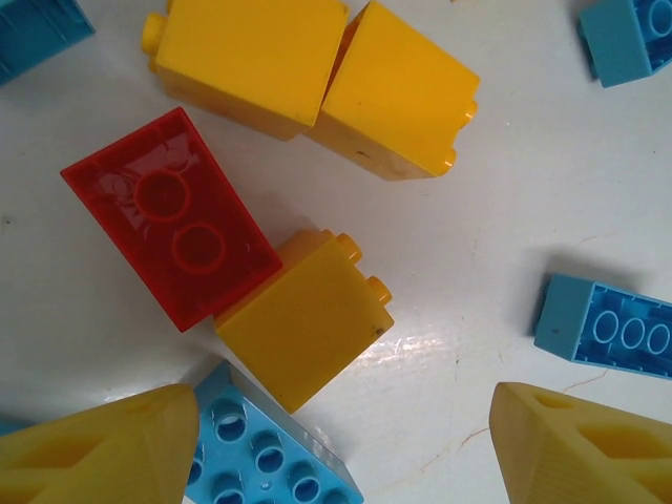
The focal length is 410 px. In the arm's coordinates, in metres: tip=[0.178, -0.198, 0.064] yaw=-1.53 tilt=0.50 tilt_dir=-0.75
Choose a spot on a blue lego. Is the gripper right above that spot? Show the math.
Blue lego: at (255, 457)
Where the gripper would land: (318, 375)
Offset right in the picture ≈ -0.016 m
Offset up in the picture ≈ -0.025 m
Picture right, in the arm's axes = (cos(yaw), sin(yaw)) = (cos(-1.53), sin(-1.53)) = (0.041, -0.999)
Picture up, in the arm's axes = (-sin(yaw), cos(yaw)) = (0.999, 0.041)
Move = offset right × picture right + offset up × picture up = -0.016 × (0.041, -0.999) + (-0.025) × (0.999, 0.041) = (-0.026, 0.015) m
Goal = tip + move = (0.178, -0.198) + (-0.026, 0.015) = (0.152, -0.183) m
Length of the move = √((-0.026)² + 0.015²) = 0.030 m
Lined up (within 0.02 m)? 0.030 ≥ 0.02, so no
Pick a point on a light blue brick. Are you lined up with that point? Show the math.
Light blue brick: at (599, 324)
Where the gripper would land: (318, 375)
Offset right in the picture ≈ 0.122 m
Offset up in the picture ≈ -0.003 m
Picture right, in the arm's axes = (cos(yaw), sin(yaw)) = (cos(-1.53), sin(-1.53)) = (0.041, -0.999)
Picture up, in the arm's axes = (-sin(yaw), cos(yaw)) = (0.999, 0.041)
Move = offset right × picture right + offset up × picture up = 0.122 × (0.041, -0.999) + (-0.003) × (0.999, 0.041) = (0.002, -0.122) m
Goal = tip + move = (0.178, -0.198) + (0.002, -0.122) = (0.180, -0.320) m
Length of the move = √(0.002² + (-0.122)²) = 0.122 m
Lined up (within 0.02 m)? 0.122 ≥ 0.02, so no
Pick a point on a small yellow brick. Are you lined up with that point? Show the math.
Small yellow brick: at (397, 105)
Where the gripper would land: (318, 375)
Offset right in the picture ≈ 0.023 m
Offset up in the picture ≈ 0.071 m
Picture right, in the arm's axes = (cos(yaw), sin(yaw)) = (cos(-1.53), sin(-1.53)) = (0.041, -0.999)
Picture up, in the arm's axes = (-sin(yaw), cos(yaw)) = (0.999, 0.041)
Move = offset right × picture right + offset up × picture up = 0.023 × (0.041, -0.999) + 0.071 × (0.999, 0.041) = (0.072, -0.020) m
Goal = tip + move = (0.178, -0.198) + (0.072, -0.020) = (0.250, -0.218) m
Length of the move = √(0.072² + (-0.020)²) = 0.075 m
Lined up (within 0.02 m)? 0.075 ≥ 0.02, so no
